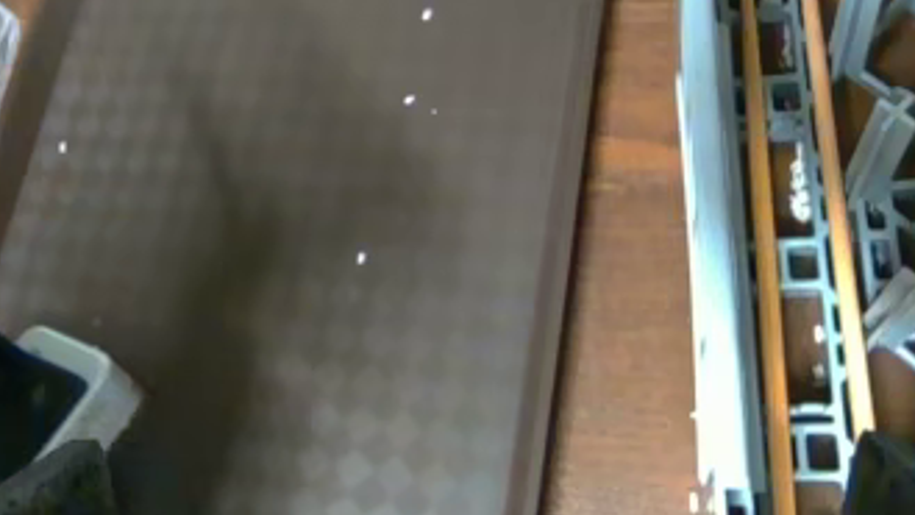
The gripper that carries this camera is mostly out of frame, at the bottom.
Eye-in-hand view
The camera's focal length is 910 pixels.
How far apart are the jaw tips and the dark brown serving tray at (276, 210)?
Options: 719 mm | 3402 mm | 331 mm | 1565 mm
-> 331 mm
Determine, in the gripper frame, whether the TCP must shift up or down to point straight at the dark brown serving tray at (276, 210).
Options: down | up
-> down
